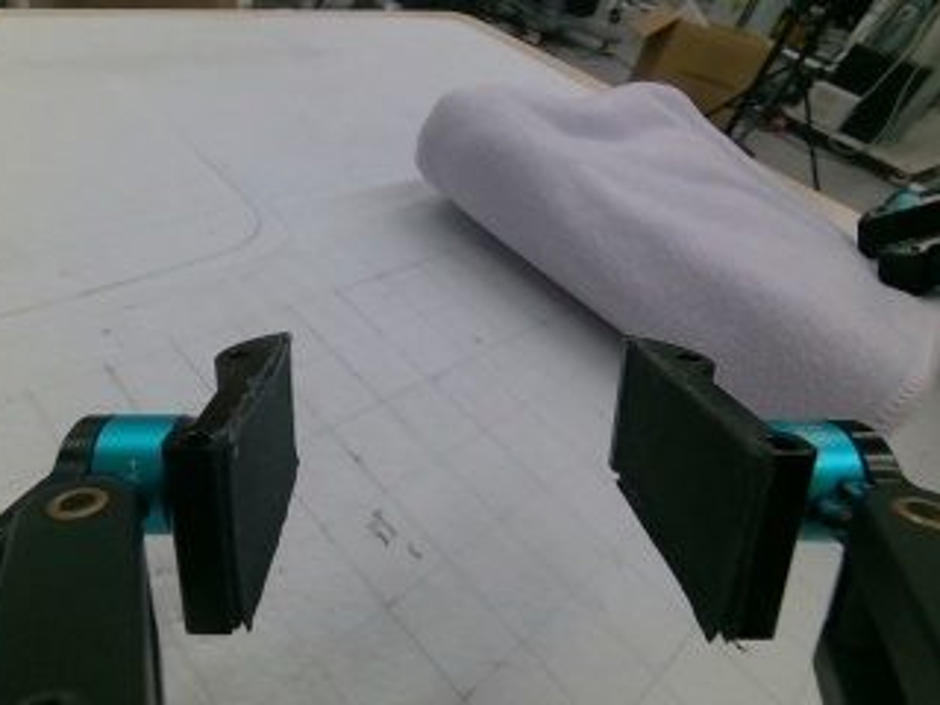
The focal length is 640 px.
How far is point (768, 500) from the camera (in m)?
0.069
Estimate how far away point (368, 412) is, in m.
0.181
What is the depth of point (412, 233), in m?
0.260
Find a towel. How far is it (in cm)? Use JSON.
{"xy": [682, 251], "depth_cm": 20.8}
